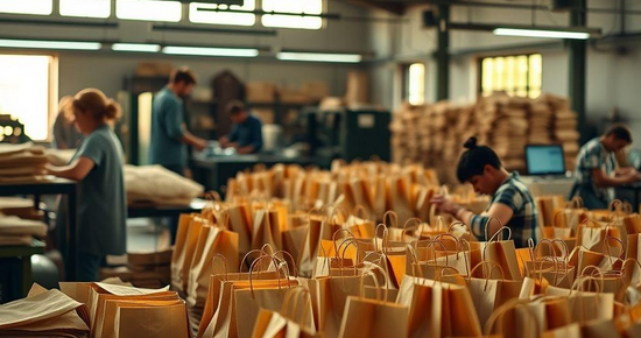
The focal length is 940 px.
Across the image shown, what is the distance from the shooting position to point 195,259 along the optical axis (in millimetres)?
4508

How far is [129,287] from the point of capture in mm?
3460

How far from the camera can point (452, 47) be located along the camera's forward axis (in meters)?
15.1

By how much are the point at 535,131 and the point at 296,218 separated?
6.88 meters

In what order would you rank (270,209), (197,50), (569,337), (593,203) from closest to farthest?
(569,337), (270,209), (593,203), (197,50)

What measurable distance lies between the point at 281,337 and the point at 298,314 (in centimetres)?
52

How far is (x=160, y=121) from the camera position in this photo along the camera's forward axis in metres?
9.11

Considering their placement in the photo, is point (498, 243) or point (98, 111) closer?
point (498, 243)

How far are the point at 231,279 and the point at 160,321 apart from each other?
500 millimetres

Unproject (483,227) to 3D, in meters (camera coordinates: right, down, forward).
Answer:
(0.79, 0.28, 4.55)

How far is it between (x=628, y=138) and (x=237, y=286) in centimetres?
478

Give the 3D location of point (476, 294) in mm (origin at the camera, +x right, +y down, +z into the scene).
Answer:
(505, 406, 3045)

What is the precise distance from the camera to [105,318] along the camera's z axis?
300 centimetres

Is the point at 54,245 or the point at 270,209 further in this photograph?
the point at 54,245

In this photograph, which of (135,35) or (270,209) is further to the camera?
(135,35)

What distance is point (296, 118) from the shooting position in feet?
55.3

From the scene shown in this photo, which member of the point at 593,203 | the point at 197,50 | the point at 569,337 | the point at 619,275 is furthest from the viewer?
the point at 197,50

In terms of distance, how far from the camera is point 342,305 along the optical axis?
3011mm

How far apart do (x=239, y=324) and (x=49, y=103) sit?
518 inches

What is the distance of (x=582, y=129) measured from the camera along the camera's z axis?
468 inches

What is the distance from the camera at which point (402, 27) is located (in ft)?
54.4

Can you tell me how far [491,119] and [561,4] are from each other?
5.36 ft

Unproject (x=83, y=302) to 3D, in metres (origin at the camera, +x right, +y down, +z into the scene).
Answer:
(-0.85, 0.48, 3.39)
